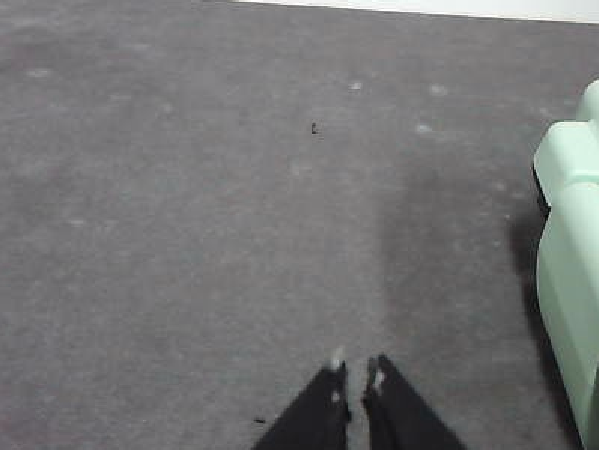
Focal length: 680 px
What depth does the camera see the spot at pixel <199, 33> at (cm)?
61.8 cm.
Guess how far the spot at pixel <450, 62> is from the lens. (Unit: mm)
574 mm.
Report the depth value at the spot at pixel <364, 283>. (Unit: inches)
12.9 in.
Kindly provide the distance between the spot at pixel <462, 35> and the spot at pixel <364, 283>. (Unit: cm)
39.3 cm.
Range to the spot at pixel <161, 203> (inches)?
15.1 in.
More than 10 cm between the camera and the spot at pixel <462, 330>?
Yes.
